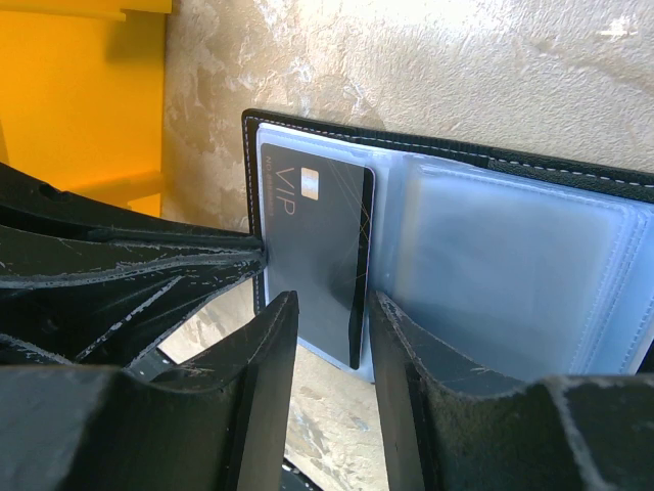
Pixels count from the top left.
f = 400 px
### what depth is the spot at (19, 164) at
~155 millimeters

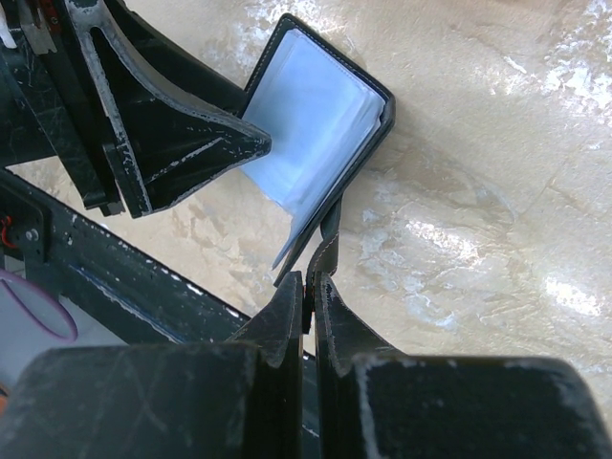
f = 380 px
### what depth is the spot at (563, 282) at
~199 millimeters

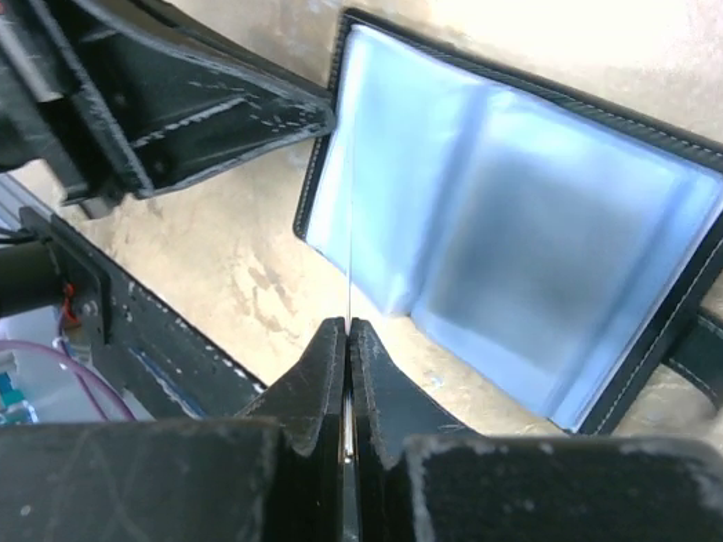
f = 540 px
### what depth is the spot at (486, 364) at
~199 millimeters

